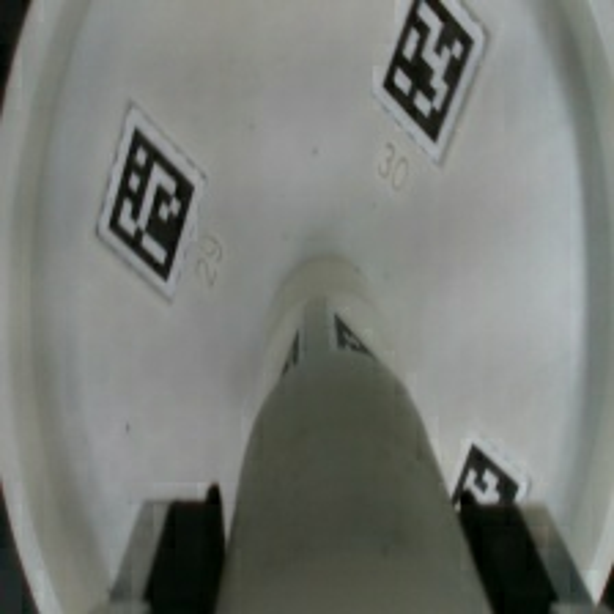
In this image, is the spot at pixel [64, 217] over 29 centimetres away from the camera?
No
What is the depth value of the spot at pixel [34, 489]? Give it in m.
0.136
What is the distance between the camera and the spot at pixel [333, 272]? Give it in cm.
13.5
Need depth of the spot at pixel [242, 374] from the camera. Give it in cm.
14.3
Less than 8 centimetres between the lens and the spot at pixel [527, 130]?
No
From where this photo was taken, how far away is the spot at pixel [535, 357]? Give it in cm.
14.3
